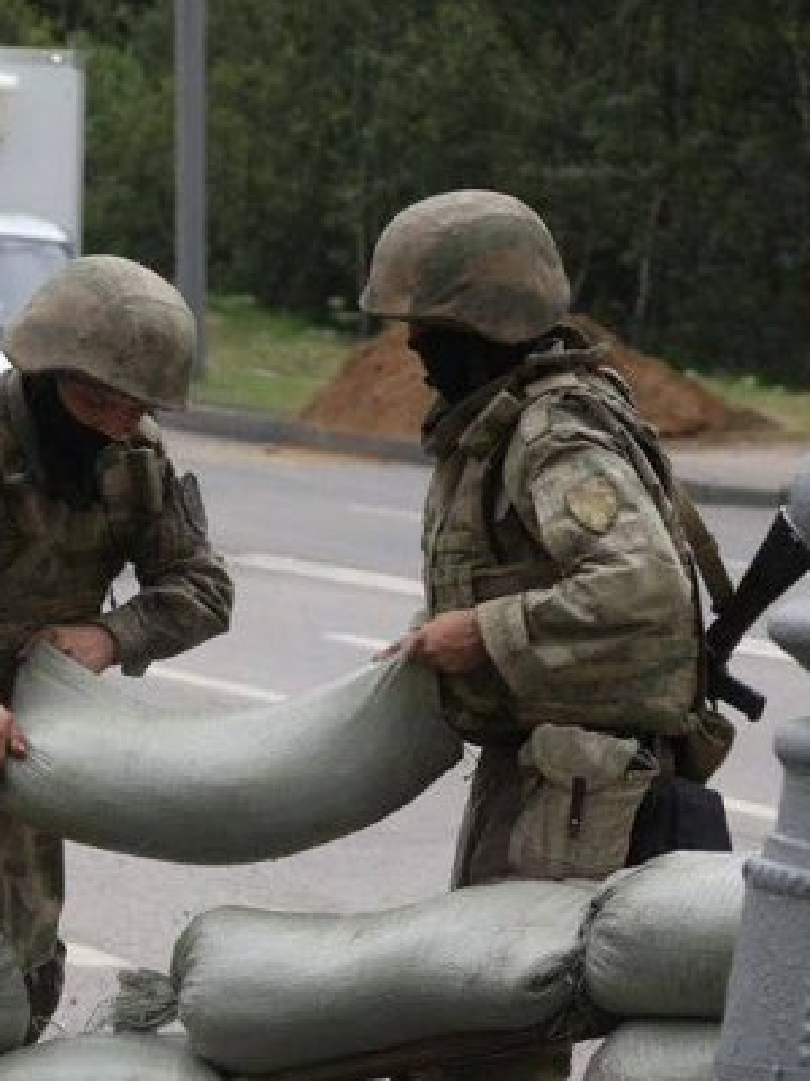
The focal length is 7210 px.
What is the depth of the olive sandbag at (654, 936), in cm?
974.0
